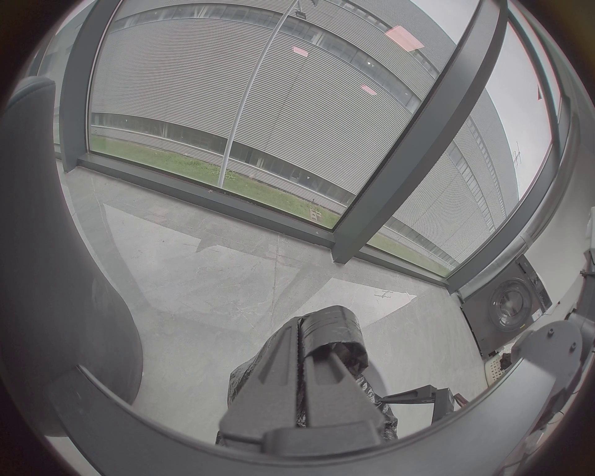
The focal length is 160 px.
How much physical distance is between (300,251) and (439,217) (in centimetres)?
83.5

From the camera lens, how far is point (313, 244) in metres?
0.728

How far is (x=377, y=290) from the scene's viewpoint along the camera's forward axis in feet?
2.294

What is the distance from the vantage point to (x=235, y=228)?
590 mm

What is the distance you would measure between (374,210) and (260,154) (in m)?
0.468

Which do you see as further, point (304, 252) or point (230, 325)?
point (304, 252)

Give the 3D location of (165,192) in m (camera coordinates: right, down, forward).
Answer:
(-0.537, -0.187, 0.522)

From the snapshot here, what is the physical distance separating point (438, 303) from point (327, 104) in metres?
1.400

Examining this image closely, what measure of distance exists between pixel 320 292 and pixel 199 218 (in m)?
0.522

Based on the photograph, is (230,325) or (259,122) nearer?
(230,325)

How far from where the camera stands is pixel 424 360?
19.91 inches

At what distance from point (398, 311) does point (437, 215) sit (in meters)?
0.576

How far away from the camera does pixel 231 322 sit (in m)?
0.363

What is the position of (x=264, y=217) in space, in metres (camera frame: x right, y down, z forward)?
(-0.138, -0.089, 0.640)

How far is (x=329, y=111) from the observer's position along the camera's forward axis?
450mm

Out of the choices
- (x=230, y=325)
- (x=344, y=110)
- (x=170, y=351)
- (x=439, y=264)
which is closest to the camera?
(x=170, y=351)

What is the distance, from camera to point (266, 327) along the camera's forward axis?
15.47 inches

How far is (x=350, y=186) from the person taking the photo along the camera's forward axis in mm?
645

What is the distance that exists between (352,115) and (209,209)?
2.105 feet

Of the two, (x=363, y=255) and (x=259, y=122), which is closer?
(x=259, y=122)

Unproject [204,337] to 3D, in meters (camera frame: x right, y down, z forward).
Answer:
(-0.219, 0.229, 0.307)

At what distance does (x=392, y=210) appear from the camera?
0.535 meters

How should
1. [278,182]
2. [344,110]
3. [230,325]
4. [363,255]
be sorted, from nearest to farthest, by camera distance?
[230,325], [344,110], [278,182], [363,255]
